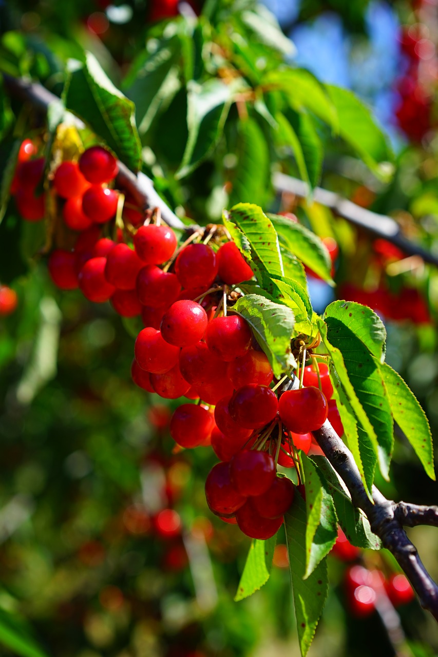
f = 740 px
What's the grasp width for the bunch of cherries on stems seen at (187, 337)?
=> 65 millimetres
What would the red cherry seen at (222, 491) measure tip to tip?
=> 21 millimetres
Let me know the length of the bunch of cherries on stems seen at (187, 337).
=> 185 millimetres
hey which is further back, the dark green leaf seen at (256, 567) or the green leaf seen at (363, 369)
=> the dark green leaf
